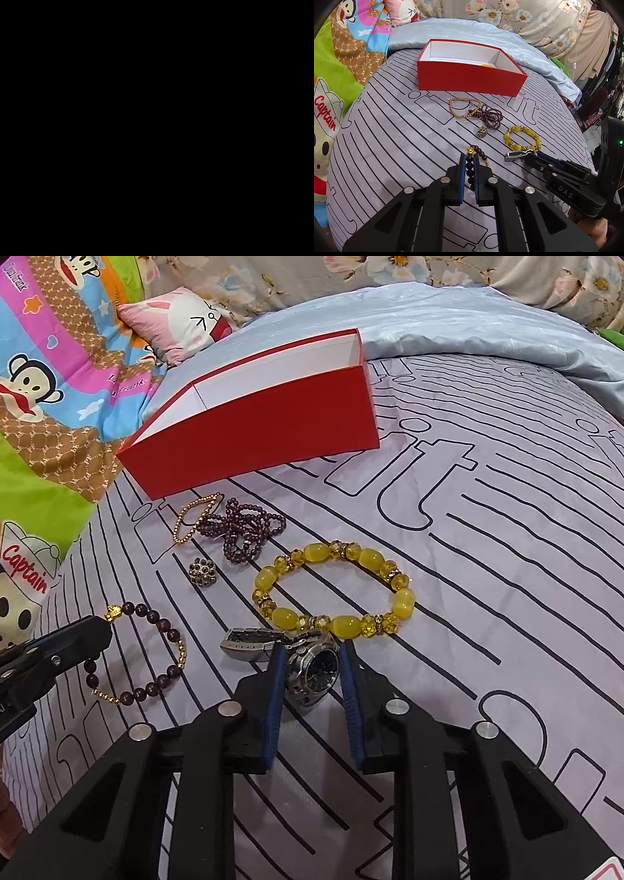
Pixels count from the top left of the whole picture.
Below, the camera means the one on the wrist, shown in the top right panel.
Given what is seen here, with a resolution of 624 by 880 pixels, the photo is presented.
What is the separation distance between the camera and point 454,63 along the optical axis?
0.605 ft

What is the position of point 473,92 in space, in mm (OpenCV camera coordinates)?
(11, -72, 248)

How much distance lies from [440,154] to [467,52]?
1.058ft

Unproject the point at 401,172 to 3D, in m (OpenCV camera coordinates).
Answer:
(-0.089, 0.062, 0.130)

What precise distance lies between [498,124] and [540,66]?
0.487m

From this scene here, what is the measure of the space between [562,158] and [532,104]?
158mm

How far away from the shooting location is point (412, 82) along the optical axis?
23.0 cm

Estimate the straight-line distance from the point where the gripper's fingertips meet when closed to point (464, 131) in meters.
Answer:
0.065

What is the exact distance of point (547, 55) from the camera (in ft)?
3.113

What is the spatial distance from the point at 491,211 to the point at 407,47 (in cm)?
51.3

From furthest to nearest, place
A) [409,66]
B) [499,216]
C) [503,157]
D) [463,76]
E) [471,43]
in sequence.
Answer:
1. [471,43]
2. [409,66]
3. [463,76]
4. [503,157]
5. [499,216]

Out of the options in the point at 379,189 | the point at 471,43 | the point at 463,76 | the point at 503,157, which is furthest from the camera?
the point at 471,43

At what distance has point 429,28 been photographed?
452mm

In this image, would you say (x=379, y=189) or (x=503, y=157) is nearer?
(x=379, y=189)

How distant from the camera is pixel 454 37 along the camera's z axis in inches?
15.65

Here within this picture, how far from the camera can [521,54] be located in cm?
47.0

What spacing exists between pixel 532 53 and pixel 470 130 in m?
0.771

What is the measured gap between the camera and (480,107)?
0.227 m

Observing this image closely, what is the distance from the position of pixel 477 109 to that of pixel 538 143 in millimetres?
137

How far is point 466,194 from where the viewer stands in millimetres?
134

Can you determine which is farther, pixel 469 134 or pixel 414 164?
pixel 469 134

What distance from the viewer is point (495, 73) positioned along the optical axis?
21.1cm

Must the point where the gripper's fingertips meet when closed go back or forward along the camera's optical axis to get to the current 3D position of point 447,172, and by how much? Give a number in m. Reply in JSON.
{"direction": "back", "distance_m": 0.041}

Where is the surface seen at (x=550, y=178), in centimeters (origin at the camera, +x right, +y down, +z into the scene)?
(9.2, 6.0, 10.2)

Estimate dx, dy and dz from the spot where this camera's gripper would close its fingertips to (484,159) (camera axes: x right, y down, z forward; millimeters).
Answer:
(21, 13, 31)

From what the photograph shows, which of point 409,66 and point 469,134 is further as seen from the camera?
point 409,66

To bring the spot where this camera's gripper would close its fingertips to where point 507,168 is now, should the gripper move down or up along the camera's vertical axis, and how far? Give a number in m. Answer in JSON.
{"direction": "down", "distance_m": 0.030}
